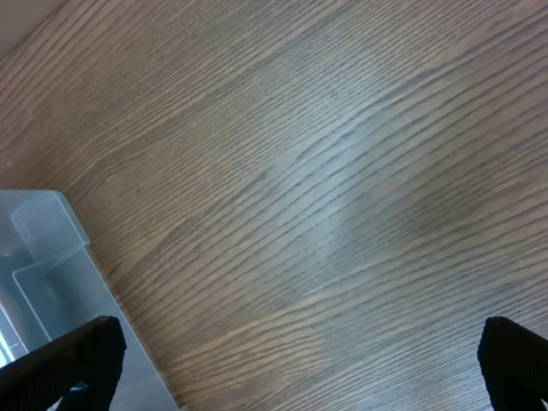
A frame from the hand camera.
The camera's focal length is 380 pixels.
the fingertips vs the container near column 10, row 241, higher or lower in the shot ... lower
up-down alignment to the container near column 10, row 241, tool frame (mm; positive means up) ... -119
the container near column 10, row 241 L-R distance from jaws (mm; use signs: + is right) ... -286
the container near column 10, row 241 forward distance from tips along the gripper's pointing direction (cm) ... 24.6
